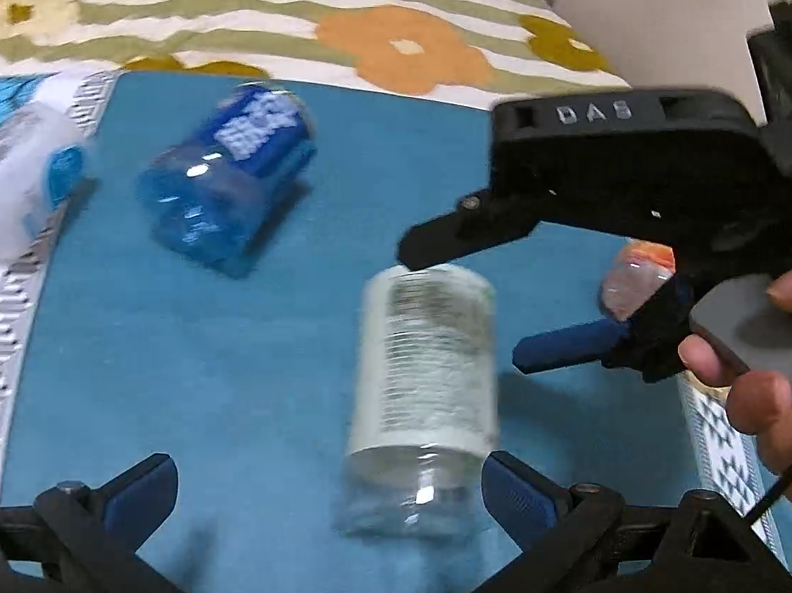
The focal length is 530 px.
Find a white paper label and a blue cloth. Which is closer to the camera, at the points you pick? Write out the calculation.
White paper label: at (422, 369), depth ≈ 19.9 cm
Blue cloth: at (227, 359), depth ≈ 25.2 cm
Comparison: 19.9 < 25.2
Answer: white paper label
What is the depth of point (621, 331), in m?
0.207
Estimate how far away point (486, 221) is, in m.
0.155
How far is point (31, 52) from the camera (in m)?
0.632
